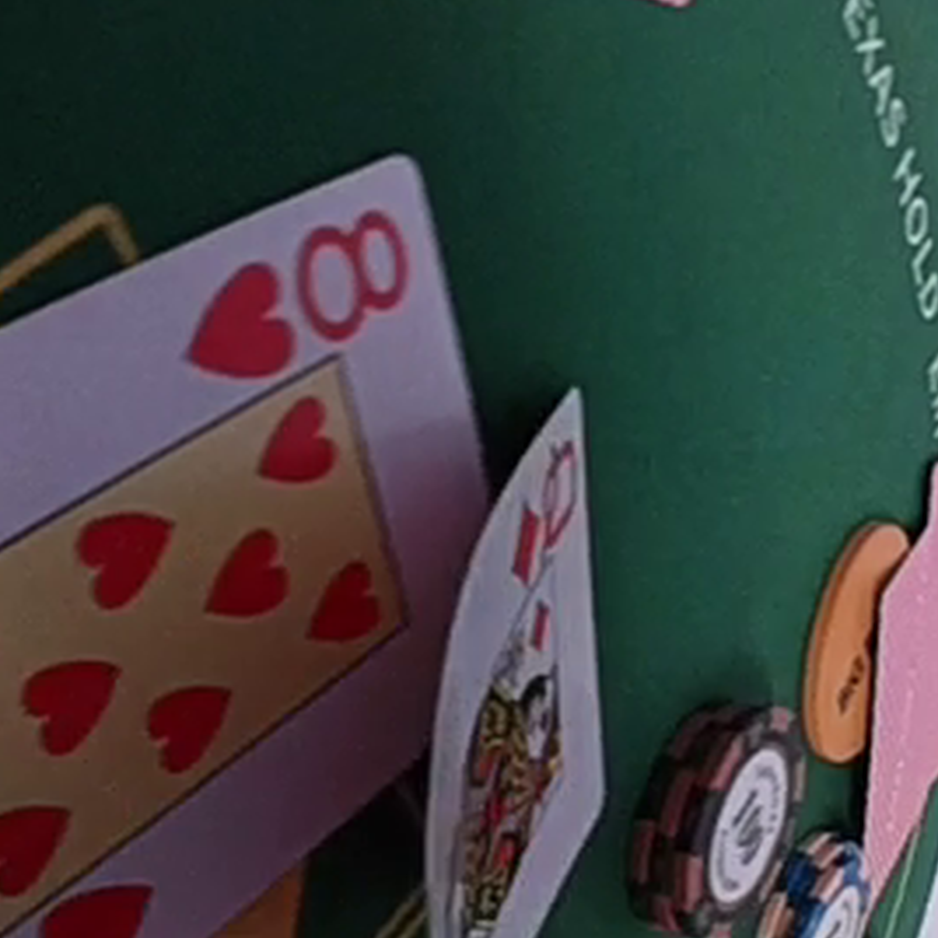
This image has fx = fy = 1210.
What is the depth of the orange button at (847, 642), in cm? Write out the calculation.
True size ~ 4.8 cm
Edges: (821, 759), (876, 520)
Size in the image = sqrt((876 - 821)**2 + (759 - 520)**2) = 245 px
Distance from the camera = focal length * true size / size in the image = 1210 * 4.8 / 245 = 23.7 cm
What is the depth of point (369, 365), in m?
0.12
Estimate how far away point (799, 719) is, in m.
0.22
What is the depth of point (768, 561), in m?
0.20
